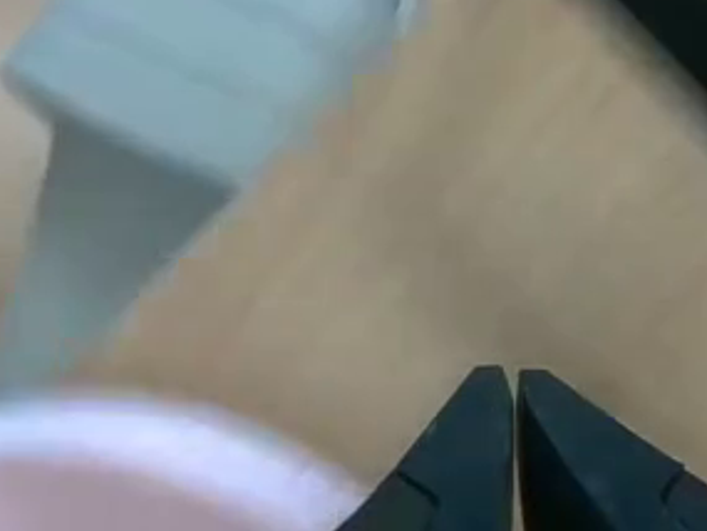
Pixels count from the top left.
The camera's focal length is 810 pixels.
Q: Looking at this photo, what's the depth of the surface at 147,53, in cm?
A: approximately 29.9 cm
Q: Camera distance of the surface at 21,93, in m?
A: approximately 0.313 m
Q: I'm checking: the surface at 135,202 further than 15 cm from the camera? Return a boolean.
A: true
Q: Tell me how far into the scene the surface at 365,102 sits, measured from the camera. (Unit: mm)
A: approximately 129 mm
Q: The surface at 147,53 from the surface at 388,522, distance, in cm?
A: approximately 26.4 cm
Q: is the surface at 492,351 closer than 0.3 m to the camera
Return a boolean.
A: true
